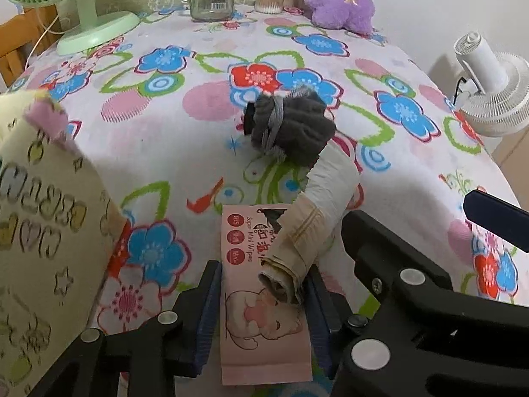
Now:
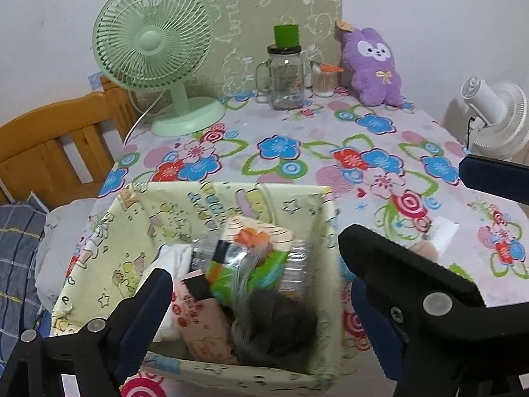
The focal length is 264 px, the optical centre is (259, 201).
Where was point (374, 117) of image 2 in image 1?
[321, 38]
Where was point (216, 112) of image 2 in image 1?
[123, 25]
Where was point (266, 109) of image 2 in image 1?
[185, 21]
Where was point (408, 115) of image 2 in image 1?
[375, 46]
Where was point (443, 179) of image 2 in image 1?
[405, 128]
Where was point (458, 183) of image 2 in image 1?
[431, 140]
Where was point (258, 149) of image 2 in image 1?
[139, 62]
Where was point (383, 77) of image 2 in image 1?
out of view
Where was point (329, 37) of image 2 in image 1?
out of view
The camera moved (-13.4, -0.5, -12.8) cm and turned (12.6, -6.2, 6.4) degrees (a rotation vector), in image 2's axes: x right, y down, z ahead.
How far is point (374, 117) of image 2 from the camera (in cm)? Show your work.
Same point in image 1: (321, 38)
Lens distortion: too large to triangulate
Estimated depth ≈ 51.5 cm
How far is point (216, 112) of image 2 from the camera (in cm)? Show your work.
Same point in image 1: (123, 25)
Lens distortion: too large to triangulate
Estimated depth ≈ 55.1 cm
